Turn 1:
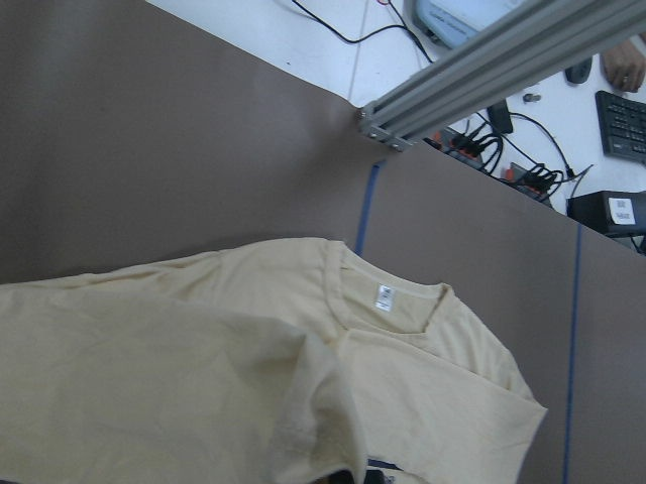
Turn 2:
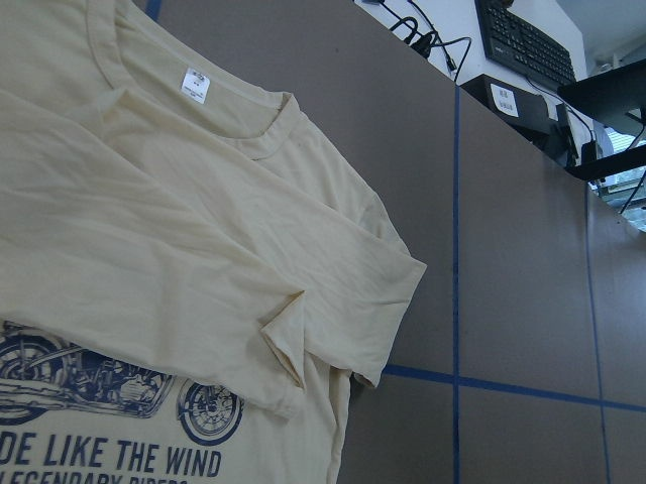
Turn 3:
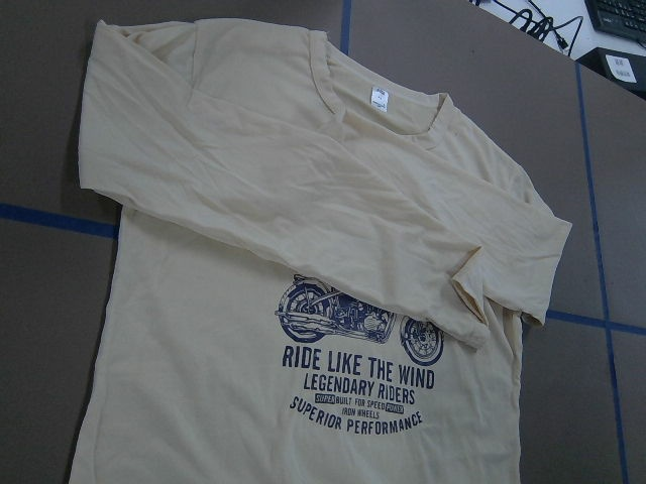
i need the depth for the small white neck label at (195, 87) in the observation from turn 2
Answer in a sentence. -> The small white neck label at (195, 87) in the observation from turn 2 sits about 37.8 centimetres away.
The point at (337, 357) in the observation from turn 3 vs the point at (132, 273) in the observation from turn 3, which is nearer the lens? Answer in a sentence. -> The nearer one is the point at (132, 273) in the observation from turn 3.
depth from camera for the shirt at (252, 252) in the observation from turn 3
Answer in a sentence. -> The shirt at (252, 252) in the observation from turn 3 sits about 38.4 centimetres away.
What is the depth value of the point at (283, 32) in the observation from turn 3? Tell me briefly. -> Maybe 45.6 centimetres.
